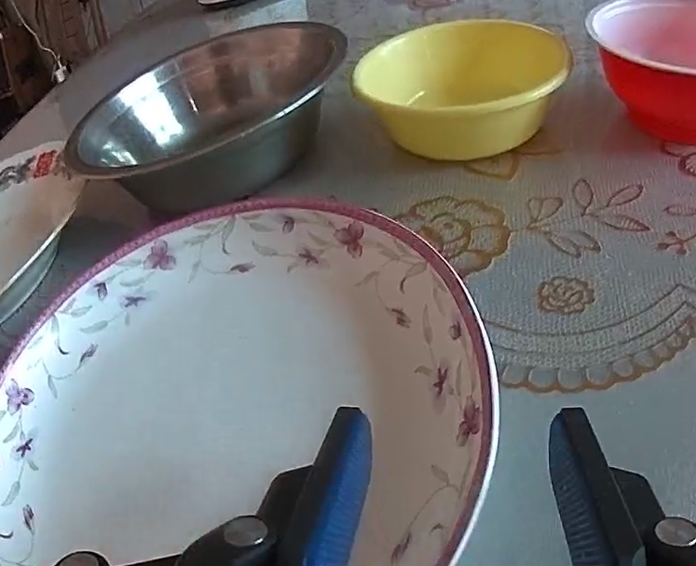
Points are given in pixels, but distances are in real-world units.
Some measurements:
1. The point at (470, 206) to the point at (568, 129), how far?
0.081 m
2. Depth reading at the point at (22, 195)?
0.358 m
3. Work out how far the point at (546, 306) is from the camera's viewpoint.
0.202 m
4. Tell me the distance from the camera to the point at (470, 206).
0.254 m
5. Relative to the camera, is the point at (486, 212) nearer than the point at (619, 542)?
No
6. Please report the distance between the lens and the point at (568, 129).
0.280 m
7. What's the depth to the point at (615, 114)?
0.281 m
